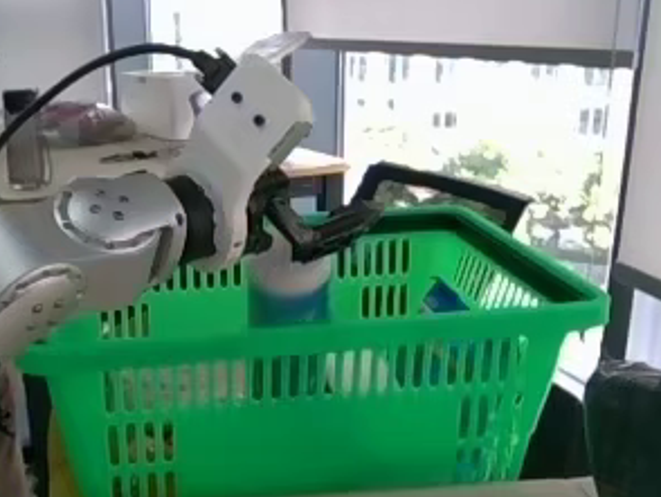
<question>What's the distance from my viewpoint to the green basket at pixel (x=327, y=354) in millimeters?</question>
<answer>589</answer>
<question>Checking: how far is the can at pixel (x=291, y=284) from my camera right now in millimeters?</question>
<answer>639</answer>
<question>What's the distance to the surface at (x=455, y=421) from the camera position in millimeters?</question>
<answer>626</answer>
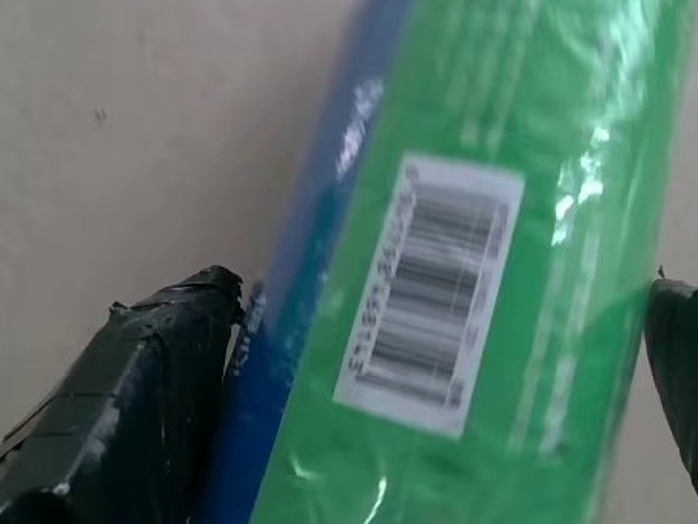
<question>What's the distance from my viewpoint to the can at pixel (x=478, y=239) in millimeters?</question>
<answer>69</answer>
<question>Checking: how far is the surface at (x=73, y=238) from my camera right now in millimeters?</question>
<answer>122</answer>
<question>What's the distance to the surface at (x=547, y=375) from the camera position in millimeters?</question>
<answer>67</answer>
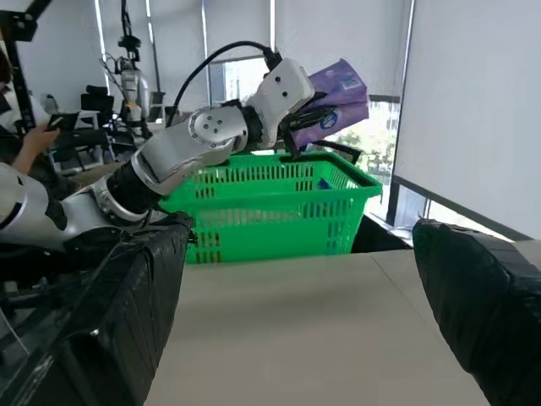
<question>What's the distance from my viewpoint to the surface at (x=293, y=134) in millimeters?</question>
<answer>385</answer>
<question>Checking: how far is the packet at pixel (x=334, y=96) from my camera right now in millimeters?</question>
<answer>379</answer>
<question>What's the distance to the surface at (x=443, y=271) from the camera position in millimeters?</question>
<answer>84</answer>
